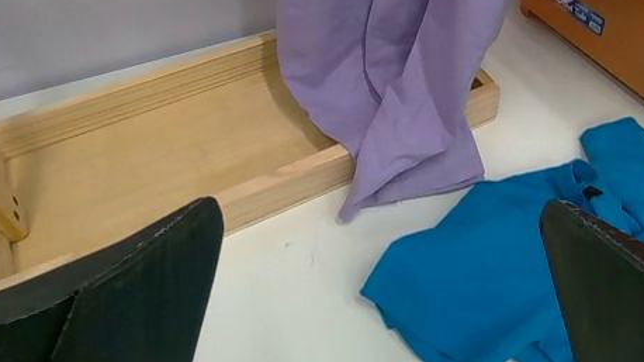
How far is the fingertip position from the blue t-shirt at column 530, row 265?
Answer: About 40cm
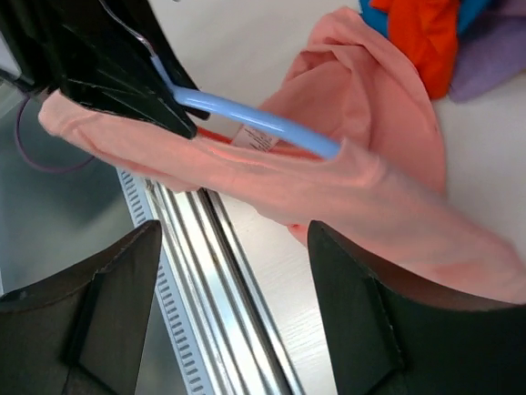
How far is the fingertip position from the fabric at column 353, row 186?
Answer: About 8cm
